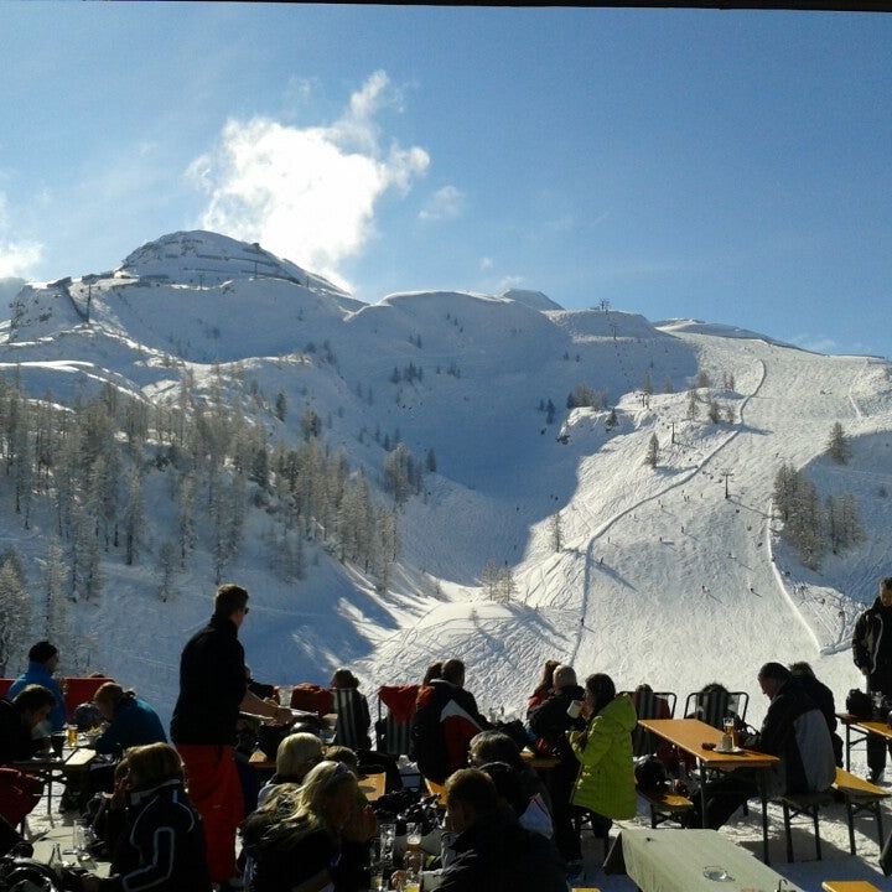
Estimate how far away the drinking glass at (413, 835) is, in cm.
662.9
